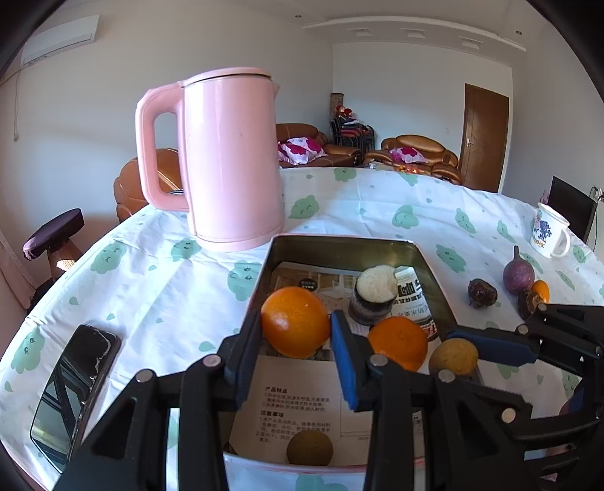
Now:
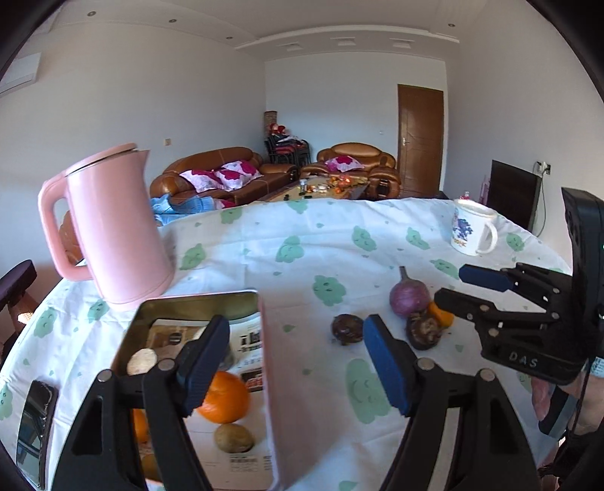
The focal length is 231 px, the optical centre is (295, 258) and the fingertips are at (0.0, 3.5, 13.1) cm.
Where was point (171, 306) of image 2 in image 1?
[309, 246]
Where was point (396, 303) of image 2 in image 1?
[513, 278]
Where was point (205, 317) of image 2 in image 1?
[342, 265]
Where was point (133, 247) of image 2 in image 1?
[257, 178]
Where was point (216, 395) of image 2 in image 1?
[409, 338]
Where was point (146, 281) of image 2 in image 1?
[263, 219]
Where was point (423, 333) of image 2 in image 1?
[534, 305]
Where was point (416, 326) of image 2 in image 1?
[529, 299]
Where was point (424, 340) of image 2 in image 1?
[534, 312]
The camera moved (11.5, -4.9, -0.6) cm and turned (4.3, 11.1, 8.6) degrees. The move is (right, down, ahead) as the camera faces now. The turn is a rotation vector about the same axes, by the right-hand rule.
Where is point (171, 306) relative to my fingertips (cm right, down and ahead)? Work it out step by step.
In image 1: (309, 246)
Lens distortion: too large to triangulate
Depth by eye ≈ 24.0 cm
Right of the camera ≈ -14.6 cm
Down from the camera ≈ 5.6 cm
From the fingertips = (right, down, depth) − fingertips = (-14.6, 5.6, 24.0) − (0.0, 3.5, 13.1) = (-14.6, 2.1, 10.9) cm
Between the fingers? no
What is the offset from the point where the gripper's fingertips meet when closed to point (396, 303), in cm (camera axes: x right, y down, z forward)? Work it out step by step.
In image 1: (513, 278)
Lens distortion: too large to triangulate
Depth by eye ≈ 24.2 cm
Right of the camera ≈ 11.5 cm
Down from the camera ≈ 5.2 cm
From the fingertips = (right, down, depth) − fingertips = (11.5, 5.2, 24.2) − (0.0, 3.5, 13.1) = (11.5, 1.7, 11.1) cm
Between the fingers? no
